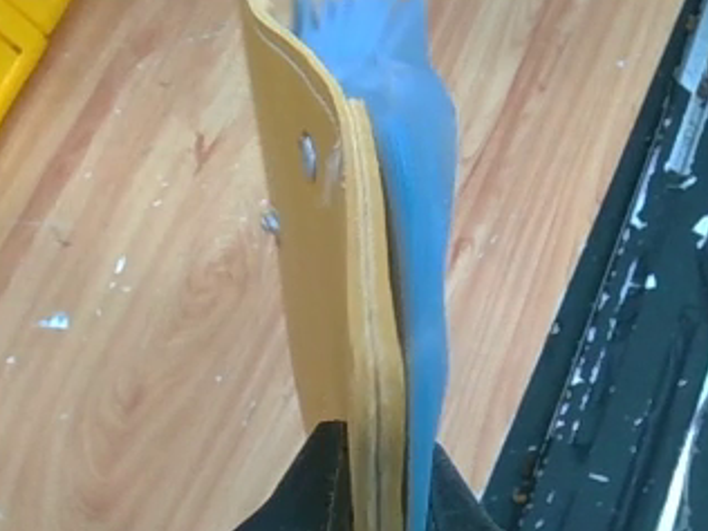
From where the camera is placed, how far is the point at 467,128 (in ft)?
1.690

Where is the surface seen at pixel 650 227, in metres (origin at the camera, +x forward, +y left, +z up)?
(0.497, -0.154, 0.019)

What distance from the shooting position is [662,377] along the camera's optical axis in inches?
18.39

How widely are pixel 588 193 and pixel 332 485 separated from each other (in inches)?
16.16

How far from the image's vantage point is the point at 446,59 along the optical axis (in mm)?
532

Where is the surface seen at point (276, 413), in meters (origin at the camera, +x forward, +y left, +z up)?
(0.464, 0.037, -0.071)

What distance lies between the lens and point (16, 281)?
49.2 cm

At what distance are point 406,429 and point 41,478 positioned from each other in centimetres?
39.4

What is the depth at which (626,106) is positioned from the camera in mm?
523

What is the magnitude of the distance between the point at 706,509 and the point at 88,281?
12.64 inches

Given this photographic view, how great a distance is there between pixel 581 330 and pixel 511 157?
0.326ft

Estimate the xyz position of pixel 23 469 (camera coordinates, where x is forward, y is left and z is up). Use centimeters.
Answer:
(45.7, 15.5, -9.7)

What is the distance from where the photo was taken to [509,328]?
478mm

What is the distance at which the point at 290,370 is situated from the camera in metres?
0.472

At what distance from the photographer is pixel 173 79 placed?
0.533 metres

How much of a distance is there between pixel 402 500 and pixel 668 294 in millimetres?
413

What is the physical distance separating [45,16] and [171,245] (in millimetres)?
134

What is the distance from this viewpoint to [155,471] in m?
0.455
